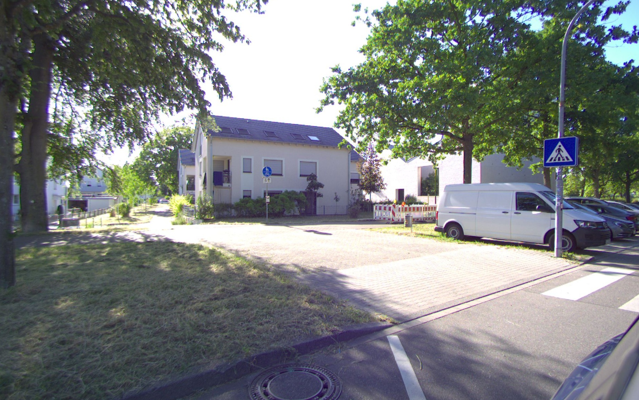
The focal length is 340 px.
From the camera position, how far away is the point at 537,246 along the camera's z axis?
33.4ft

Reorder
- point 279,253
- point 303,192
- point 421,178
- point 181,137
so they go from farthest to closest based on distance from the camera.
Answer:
point 181,137
point 421,178
point 303,192
point 279,253

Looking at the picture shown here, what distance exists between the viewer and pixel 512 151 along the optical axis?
77.1 ft

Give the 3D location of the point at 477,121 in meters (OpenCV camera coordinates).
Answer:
(7.82, -3.73, 16.83)

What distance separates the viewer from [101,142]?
18.7 meters

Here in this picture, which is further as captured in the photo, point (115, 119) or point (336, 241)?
point (115, 119)

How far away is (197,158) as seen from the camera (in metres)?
36.5

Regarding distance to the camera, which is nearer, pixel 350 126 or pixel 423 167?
pixel 350 126

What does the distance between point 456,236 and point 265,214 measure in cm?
1926

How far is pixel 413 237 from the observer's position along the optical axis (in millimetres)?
12455

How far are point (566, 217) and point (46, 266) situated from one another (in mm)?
12735

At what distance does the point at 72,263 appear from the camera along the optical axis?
668 centimetres

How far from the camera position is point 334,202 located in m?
35.2

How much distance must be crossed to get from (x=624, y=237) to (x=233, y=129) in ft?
93.0

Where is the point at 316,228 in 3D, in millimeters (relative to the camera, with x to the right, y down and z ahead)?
(-145, 1288, 16255)

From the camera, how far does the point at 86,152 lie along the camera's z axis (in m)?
17.7

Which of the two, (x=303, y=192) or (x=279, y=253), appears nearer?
(x=279, y=253)

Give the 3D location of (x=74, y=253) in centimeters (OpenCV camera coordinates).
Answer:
(-604, 127, 832)

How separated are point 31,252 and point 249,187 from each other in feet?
75.9

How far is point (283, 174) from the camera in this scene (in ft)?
107

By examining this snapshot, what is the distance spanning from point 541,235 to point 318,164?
25344mm

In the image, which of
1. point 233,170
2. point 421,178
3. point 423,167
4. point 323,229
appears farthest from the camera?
point 423,167

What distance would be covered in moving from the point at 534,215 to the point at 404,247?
422 cm
